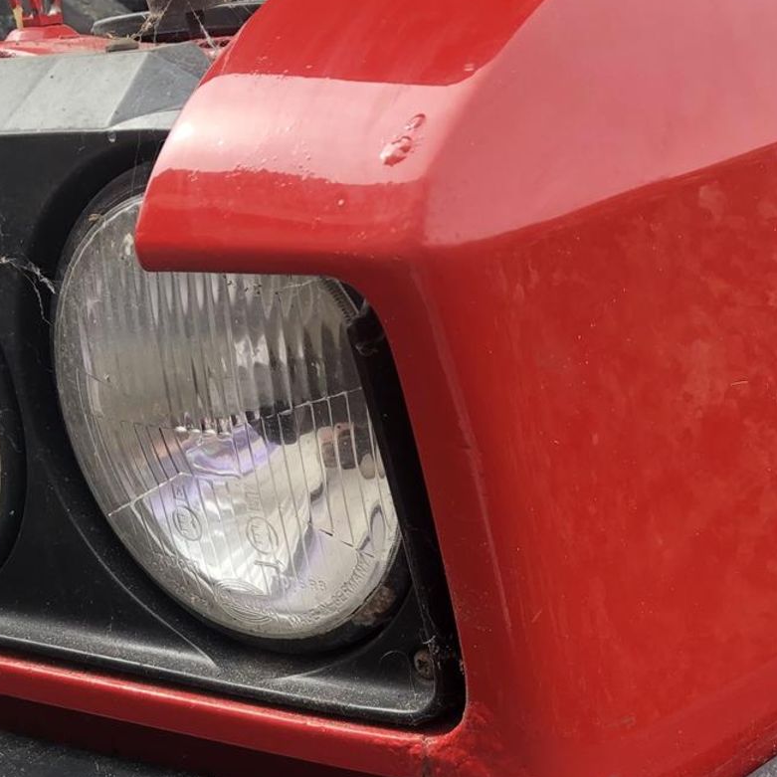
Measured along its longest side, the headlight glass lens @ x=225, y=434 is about 0.14 meters.
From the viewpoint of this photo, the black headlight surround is 0.61 meters away.
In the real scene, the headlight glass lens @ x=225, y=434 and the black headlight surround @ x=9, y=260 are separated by 0.09 meters, point to point.
